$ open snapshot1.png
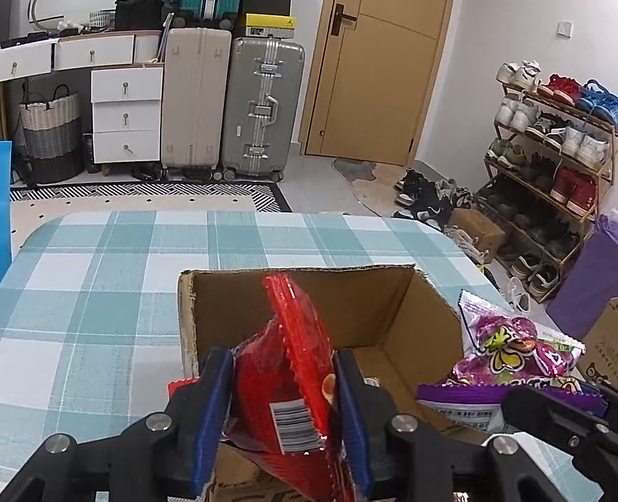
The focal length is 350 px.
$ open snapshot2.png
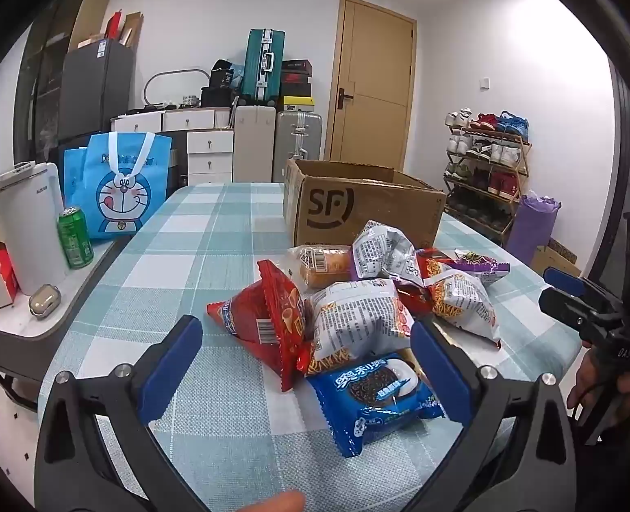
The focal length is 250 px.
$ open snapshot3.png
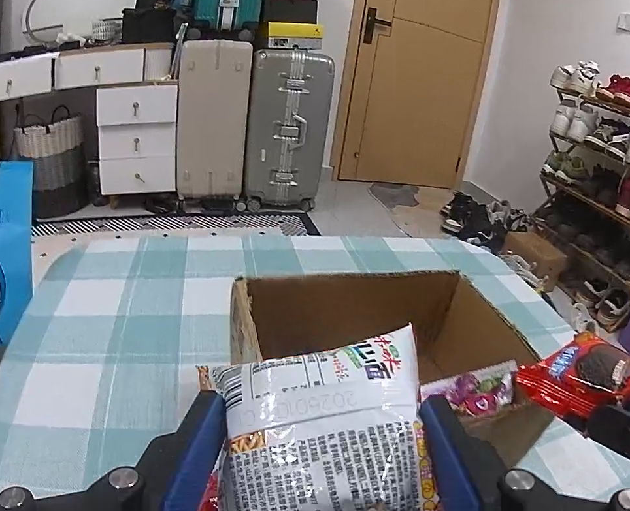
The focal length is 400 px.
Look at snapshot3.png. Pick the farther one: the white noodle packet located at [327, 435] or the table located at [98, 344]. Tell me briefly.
Probably the table.

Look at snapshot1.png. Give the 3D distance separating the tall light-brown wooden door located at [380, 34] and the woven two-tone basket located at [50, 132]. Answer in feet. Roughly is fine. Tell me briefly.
roughly 8 ft

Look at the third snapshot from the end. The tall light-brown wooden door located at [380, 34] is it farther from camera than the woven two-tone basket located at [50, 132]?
Yes

